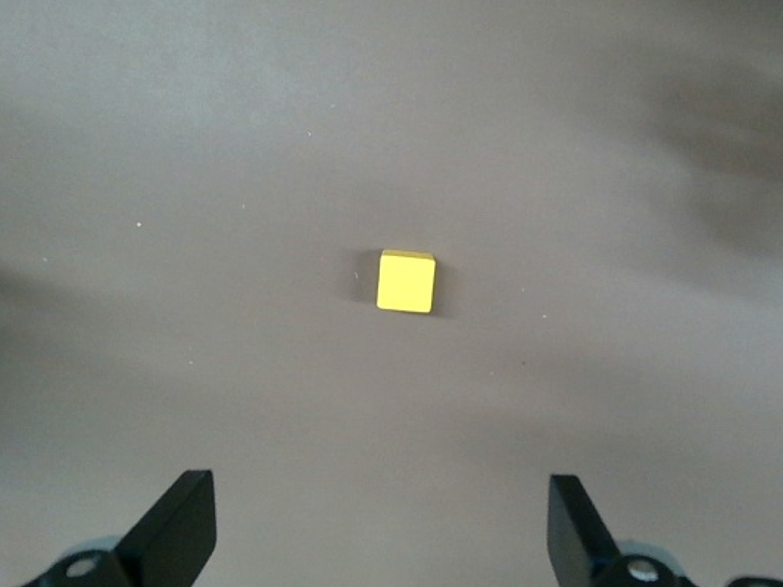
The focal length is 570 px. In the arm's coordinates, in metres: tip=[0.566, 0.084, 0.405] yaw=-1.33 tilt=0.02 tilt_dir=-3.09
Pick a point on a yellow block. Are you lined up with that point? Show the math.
Yellow block: at (406, 272)
Where the gripper would land: (410, 295)
Error right in the picture ≈ -0.003 m
Error up in the picture ≈ 0.020 m
Picture right, in the arm's axes = (cos(yaw), sin(yaw)) = (cos(-1.33), sin(-1.33)) = (0.238, -0.971)
Picture up, in the arm's axes = (-sin(yaw), cos(yaw)) = (0.971, 0.238)
Move = error right · picture right + error up · picture up = -0.003 · (0.238, -0.971) + 0.020 · (0.971, 0.238) = (0.019, 0.008) m
New position = tip + move = (0.566, 0.084) + (0.019, 0.008) = (0.585, 0.092) m
Distance to move = √(0.019² + 0.008²) = 0.021 m
Lined up (within 0.02 m)? 0.021 ≥ 0.02, so no
